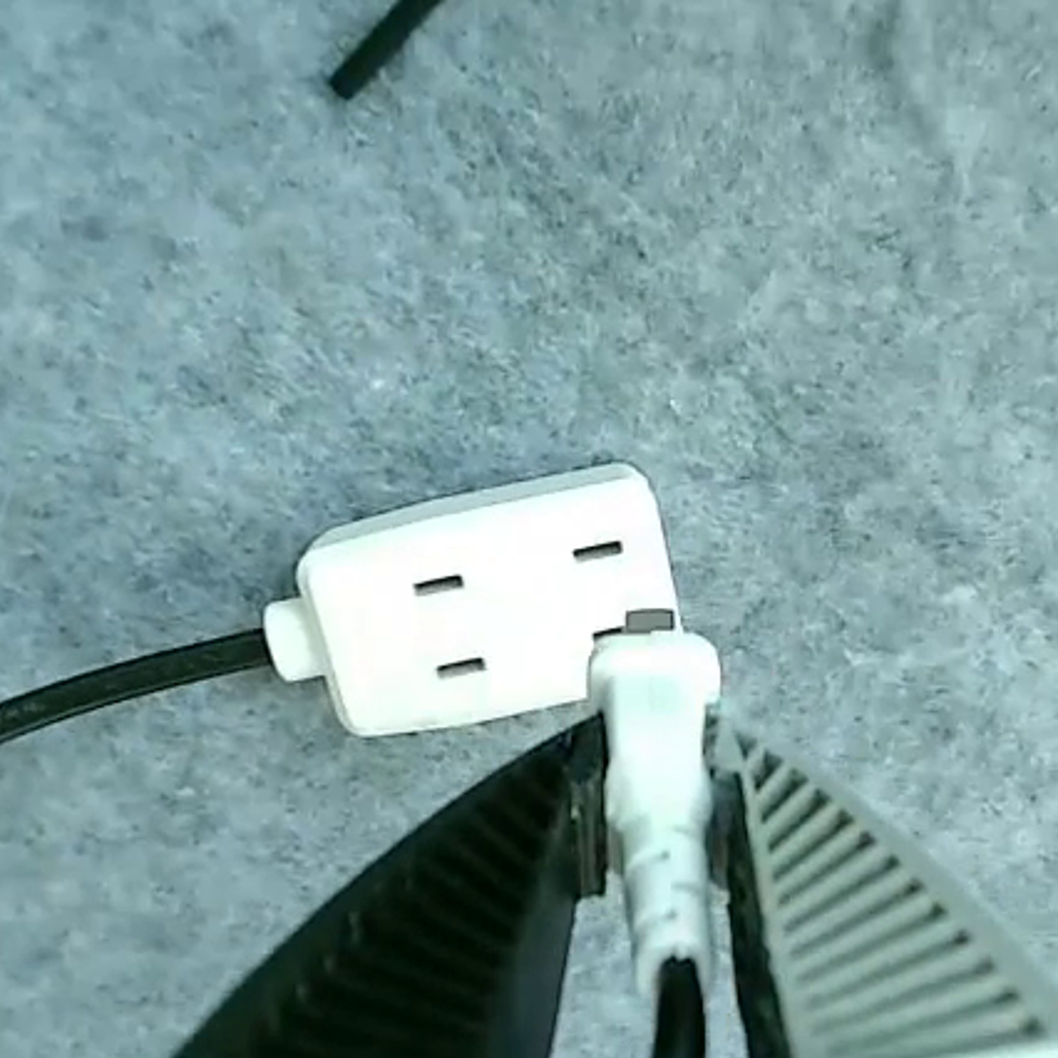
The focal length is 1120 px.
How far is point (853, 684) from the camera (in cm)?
18.7
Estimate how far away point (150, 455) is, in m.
0.157
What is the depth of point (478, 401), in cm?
16.1
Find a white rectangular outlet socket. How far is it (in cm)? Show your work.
Pixel: (480, 602)
Opposite edges: (268, 650), (669, 567)
Size in the image = √((669 - 268)² + (650 - 567)²) = 409 px
Physical size ≈ 5.7 cm
Depth = focal length · physical size / size in the image = 1120 · 5.7 / 409 = 15.6 cm
